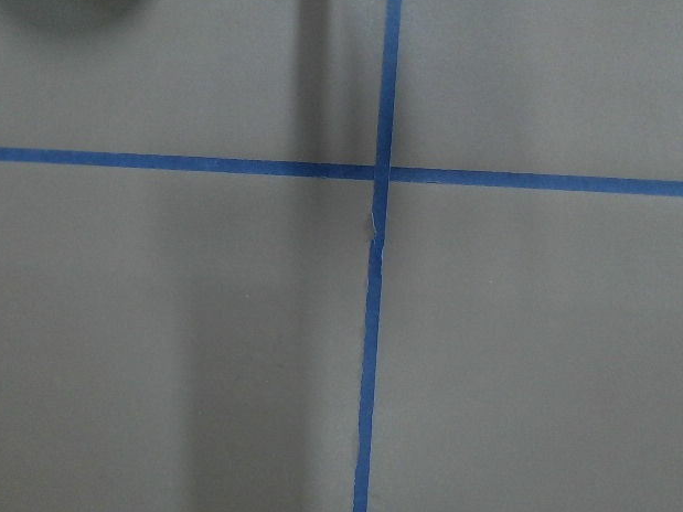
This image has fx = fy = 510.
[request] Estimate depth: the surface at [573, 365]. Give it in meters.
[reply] 0.347 m
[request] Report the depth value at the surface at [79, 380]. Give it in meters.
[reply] 0.369 m
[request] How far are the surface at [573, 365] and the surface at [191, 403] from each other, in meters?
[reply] 0.267 m
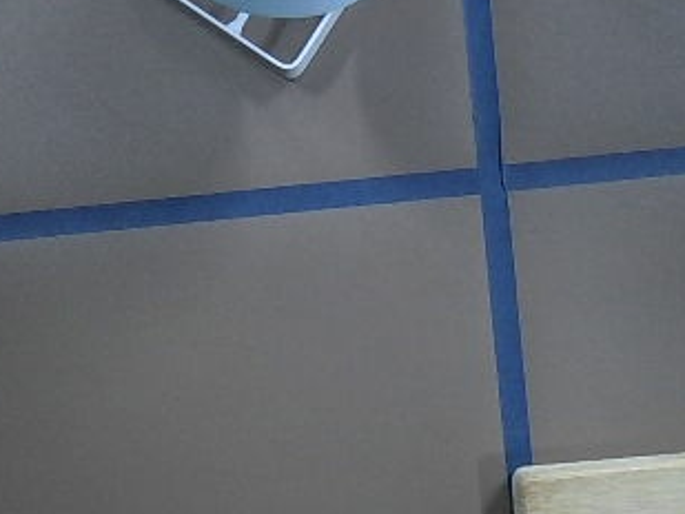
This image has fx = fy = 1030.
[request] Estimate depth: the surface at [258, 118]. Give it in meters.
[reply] 0.386 m
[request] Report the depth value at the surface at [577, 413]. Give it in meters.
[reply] 0.374 m
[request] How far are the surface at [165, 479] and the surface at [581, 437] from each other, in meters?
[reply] 0.154 m
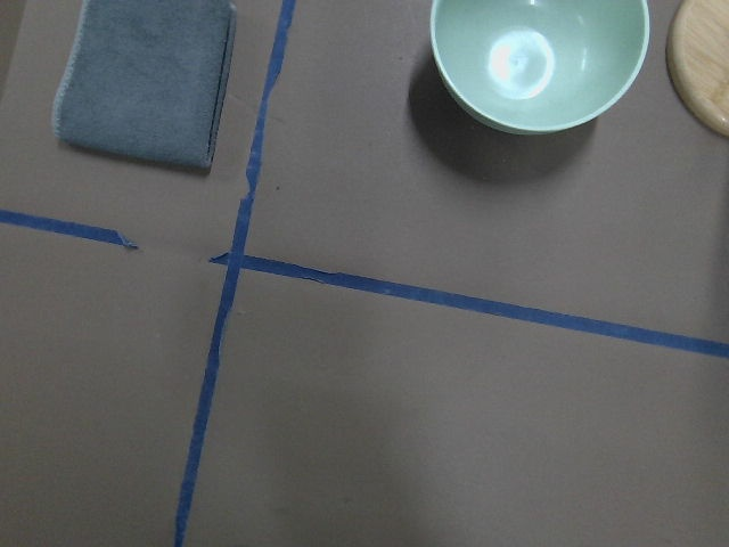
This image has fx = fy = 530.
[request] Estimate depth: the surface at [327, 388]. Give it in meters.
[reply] 0.379 m
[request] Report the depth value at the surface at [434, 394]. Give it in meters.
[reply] 0.376 m
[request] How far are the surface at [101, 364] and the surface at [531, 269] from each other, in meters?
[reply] 0.319 m
